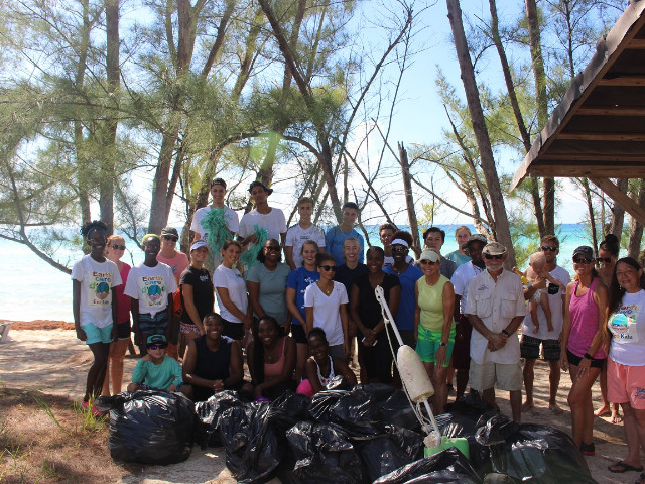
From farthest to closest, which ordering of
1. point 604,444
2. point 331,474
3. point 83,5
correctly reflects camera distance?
point 83,5
point 604,444
point 331,474

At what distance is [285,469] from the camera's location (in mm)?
3907

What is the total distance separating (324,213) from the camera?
29.1 ft

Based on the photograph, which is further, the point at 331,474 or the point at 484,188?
the point at 484,188

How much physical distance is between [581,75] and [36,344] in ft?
31.0

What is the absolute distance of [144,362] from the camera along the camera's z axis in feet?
16.4

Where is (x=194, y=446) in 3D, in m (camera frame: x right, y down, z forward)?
(-1.05, 1.66, 4.64)

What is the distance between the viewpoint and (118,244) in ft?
18.3

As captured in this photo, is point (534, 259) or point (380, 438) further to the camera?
point (534, 259)

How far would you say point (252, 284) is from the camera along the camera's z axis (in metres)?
5.65

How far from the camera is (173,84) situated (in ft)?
26.2

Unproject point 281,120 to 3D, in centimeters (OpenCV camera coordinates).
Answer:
(-56, -168, 783)

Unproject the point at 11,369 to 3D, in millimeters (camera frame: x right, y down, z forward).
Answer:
(-4115, 1689, 7590)

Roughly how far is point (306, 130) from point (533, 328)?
409 centimetres

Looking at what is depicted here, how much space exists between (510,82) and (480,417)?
6342 millimetres

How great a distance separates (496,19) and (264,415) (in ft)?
24.1

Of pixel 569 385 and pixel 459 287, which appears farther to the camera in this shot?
pixel 569 385

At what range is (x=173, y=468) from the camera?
4.17 m

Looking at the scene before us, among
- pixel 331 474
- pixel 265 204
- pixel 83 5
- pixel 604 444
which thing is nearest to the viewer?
pixel 331 474

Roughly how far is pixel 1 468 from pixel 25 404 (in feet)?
4.66

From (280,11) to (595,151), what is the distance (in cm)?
539

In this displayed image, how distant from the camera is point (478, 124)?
7.73 m

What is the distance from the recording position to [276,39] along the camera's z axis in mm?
8597
